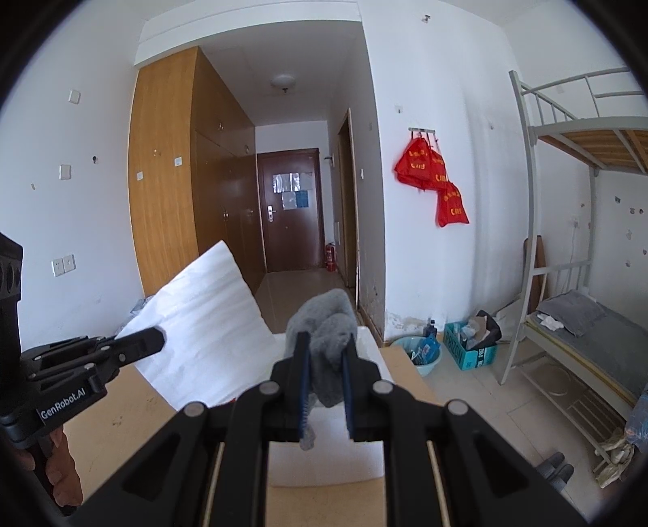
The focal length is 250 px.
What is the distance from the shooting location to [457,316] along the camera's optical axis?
175.2 centimetres

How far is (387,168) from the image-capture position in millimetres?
1408

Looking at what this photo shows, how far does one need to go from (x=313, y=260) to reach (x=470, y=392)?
3.32 m

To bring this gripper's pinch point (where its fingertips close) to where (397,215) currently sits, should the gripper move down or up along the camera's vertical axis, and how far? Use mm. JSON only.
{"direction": "up", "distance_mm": 421}

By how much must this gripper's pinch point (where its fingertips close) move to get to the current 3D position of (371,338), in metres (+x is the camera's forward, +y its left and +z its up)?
(0.214, -0.066, -0.053)

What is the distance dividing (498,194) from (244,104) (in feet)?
9.97

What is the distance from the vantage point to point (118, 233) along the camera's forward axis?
128.9 centimetres

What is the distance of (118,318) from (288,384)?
1.82 m

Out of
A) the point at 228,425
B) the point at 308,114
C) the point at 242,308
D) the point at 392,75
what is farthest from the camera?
the point at 308,114

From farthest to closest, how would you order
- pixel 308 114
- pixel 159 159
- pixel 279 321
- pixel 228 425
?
pixel 308 114 → pixel 279 321 → pixel 159 159 → pixel 228 425

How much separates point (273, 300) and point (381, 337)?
1.56 meters

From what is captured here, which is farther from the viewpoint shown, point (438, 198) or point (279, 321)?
point (279, 321)

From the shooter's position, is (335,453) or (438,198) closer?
(335,453)

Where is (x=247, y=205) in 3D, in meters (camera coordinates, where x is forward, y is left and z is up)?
(3.098, 1.025, 0.935)

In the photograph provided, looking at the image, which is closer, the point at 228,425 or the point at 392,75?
the point at 228,425

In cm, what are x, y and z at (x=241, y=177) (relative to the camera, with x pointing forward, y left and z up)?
(279.4, 102.8, 121.5)

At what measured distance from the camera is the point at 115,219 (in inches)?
48.73

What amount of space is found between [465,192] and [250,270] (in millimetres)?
2566

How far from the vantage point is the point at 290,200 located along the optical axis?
389.0 cm

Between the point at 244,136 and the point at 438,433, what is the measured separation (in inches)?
140.19

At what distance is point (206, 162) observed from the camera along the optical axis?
5.482 feet

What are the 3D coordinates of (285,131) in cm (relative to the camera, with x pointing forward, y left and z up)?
(357.0, 65.2, 237.8)

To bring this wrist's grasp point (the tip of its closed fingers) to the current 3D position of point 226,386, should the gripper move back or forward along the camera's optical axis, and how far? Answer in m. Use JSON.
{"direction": "forward", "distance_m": 0.044}

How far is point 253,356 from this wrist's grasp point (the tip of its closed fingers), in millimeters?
89

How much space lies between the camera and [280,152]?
365.6cm

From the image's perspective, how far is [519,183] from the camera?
1.48 meters

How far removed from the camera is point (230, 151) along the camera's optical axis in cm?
226.7
